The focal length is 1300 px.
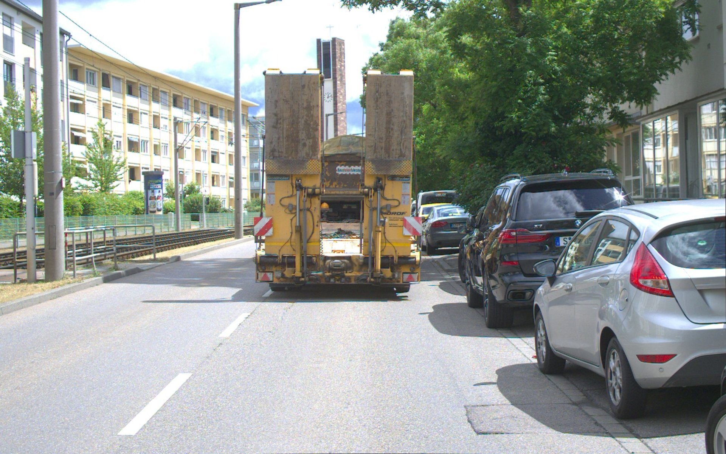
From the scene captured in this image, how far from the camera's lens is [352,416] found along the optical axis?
370 inches

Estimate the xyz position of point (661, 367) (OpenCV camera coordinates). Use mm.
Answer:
(1963, 944, 8466)

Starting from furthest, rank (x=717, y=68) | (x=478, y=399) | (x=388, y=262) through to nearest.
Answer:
1. (x=717, y=68)
2. (x=388, y=262)
3. (x=478, y=399)

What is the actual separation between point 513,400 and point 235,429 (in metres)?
2.35

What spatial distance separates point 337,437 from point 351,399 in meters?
1.62

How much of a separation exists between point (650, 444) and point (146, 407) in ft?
12.0

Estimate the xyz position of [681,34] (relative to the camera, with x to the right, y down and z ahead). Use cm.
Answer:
(706, -410, 2845)

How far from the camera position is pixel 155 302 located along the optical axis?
19117mm

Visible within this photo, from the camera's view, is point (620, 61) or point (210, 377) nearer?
point (210, 377)

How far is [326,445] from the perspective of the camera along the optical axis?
8.29 metres

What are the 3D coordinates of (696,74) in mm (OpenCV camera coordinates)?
(8408, -3681, 32443)

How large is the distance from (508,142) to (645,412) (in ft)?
69.1

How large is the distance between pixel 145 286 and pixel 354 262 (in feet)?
16.3

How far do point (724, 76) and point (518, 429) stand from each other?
2283 centimetres

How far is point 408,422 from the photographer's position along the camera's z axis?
9095 millimetres

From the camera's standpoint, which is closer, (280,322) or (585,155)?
(280,322)

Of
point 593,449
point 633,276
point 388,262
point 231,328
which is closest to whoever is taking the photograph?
point 593,449

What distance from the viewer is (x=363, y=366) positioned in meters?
12.0

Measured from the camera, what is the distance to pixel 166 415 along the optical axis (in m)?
9.31

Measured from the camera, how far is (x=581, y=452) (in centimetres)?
792

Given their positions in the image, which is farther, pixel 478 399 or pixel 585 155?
pixel 585 155

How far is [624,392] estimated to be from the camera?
892 cm

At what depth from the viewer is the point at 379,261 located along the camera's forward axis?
764 inches
